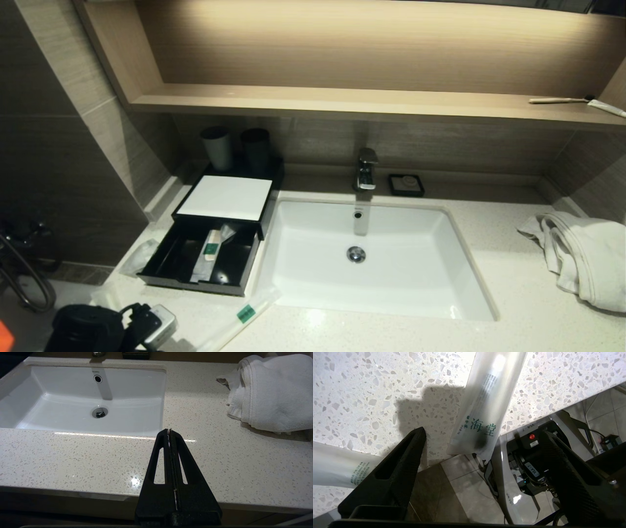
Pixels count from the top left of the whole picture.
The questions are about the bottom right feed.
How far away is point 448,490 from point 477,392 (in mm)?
989

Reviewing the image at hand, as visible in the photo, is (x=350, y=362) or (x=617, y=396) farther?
(x=617, y=396)

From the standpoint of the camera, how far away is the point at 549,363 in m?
0.124

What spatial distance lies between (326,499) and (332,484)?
2.9 cm

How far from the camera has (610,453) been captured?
30.1 centimetres

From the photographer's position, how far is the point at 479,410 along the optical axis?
0.114m

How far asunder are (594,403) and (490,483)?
828 mm

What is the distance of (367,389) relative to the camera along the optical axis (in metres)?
0.119

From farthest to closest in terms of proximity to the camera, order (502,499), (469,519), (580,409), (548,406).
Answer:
(469,519), (580,409), (502,499), (548,406)

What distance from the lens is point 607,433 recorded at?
1.043 metres

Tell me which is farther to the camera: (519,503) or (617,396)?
(617,396)

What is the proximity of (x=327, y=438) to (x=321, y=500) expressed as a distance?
5.5 cm

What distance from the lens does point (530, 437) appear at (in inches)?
30.50

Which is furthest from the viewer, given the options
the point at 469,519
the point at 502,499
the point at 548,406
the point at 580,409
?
the point at 469,519

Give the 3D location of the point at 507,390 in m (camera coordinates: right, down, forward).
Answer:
(0.027, -0.036, 0.113)

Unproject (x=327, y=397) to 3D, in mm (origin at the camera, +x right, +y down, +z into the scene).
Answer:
(-105, -32, 118)

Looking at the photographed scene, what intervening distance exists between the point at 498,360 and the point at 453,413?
5.1cm

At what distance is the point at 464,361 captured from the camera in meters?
0.119

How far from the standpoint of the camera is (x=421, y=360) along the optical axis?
0.117 m

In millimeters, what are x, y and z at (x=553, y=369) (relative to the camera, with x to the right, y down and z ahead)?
(67, -57, 125)

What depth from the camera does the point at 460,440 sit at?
12.3 cm

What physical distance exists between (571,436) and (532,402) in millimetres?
800

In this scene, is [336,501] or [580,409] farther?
[580,409]
